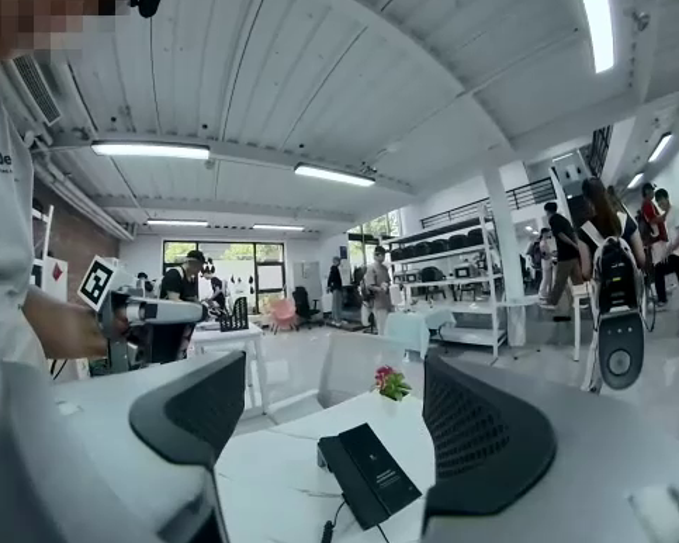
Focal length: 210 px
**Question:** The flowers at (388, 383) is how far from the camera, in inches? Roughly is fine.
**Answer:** 22in

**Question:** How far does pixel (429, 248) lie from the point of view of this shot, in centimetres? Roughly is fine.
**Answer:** 324cm

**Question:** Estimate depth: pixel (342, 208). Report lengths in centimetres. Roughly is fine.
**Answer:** 492cm

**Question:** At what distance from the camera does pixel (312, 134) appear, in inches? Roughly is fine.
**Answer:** 87in

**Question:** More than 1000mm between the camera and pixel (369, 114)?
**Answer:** yep

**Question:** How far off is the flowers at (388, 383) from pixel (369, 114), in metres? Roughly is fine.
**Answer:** 2.44m

